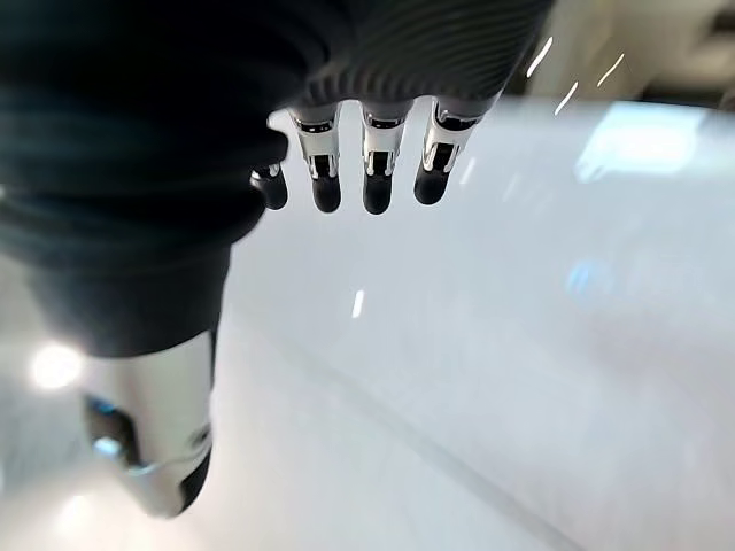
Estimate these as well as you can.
Using depth, how far is the spot at (374, 387) from the spot at (315, 495)? Answer in a sentence.
Answer: The 3D distance between the spot at (374, 387) and the spot at (315, 495) comes to 10.1 inches.
Using depth, how far is the spot at (492, 442) from the spot at (129, 468)? Answer in a sentence.
Answer: The 3D distance between the spot at (492, 442) and the spot at (129, 468) comes to 24.8 inches.
Using depth, how far is the spot at (515, 496) from the spot at (355, 496)? Answer in a sentence.
Answer: The 3D distance between the spot at (515, 496) and the spot at (355, 496) comes to 11.7 inches.
